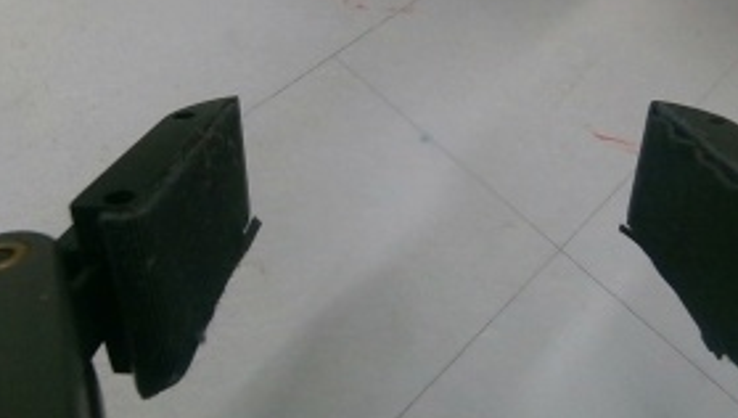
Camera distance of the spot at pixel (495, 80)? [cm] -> 18.1 cm
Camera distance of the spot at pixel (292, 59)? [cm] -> 18.5 cm
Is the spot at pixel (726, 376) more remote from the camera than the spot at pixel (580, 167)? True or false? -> false
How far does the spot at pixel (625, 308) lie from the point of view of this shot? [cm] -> 14.5 cm
